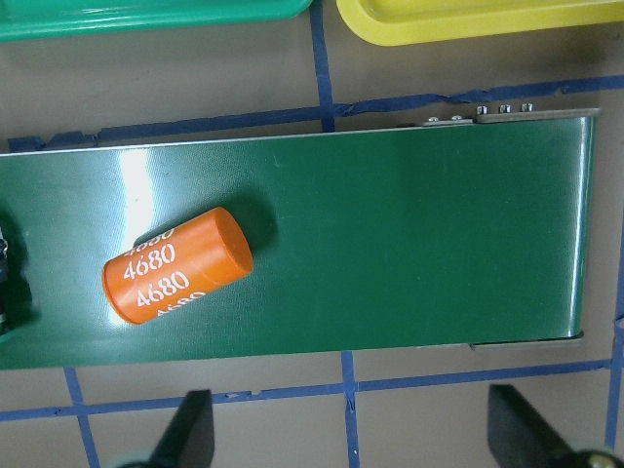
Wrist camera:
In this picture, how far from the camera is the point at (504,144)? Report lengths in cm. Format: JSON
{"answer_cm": 27.9}

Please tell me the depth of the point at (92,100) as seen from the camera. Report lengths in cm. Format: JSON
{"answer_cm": 34.1}

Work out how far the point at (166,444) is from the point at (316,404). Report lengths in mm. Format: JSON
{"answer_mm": 315}

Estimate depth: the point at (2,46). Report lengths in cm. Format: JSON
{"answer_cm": 33.1}

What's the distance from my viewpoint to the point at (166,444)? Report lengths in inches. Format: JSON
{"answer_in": 4.4}

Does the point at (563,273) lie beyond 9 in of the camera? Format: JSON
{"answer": true}

